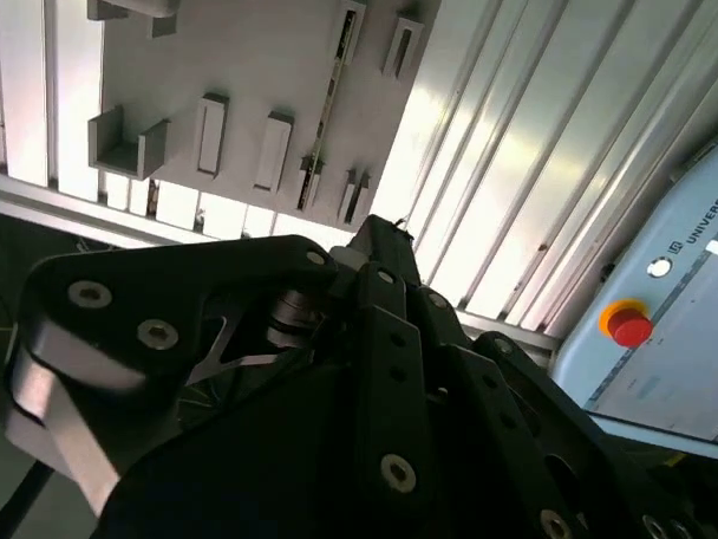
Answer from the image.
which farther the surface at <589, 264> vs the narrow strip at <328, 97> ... the surface at <589, 264>
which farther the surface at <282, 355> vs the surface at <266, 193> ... the surface at <266, 193>
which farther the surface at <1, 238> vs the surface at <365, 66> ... the surface at <1, 238>
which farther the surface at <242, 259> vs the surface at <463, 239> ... the surface at <463, 239>
